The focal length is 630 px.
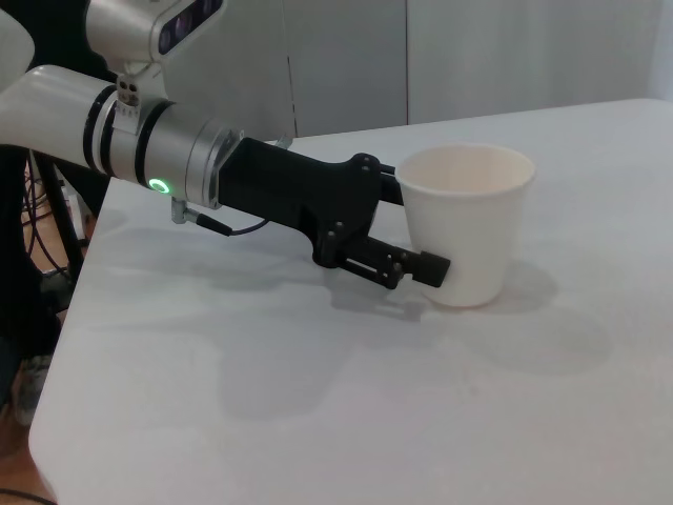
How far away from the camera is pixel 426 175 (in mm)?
390

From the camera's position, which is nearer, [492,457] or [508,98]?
[492,457]

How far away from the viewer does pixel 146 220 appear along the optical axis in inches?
20.05

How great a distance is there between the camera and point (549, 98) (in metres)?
1.188

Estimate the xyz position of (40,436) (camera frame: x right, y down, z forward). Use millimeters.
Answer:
(-148, 89, 315)

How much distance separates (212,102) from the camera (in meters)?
1.741

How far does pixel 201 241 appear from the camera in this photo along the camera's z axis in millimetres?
478

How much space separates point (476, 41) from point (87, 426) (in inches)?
50.27

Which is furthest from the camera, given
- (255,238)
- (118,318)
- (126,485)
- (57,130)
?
(255,238)

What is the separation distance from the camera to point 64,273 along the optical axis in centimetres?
157.3

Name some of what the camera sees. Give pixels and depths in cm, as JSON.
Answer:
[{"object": "cup", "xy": [466, 221], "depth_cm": 35.0}]

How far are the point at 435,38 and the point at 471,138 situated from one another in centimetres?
101.6

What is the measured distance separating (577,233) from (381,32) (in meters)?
1.347

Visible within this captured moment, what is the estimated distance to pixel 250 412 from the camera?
0.323m

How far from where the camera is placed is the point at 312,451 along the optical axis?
0.300 meters

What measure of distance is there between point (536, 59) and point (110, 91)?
3.348ft

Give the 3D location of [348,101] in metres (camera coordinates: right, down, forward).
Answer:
(0.014, -0.428, 1.783)

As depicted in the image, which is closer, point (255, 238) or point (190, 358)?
point (190, 358)
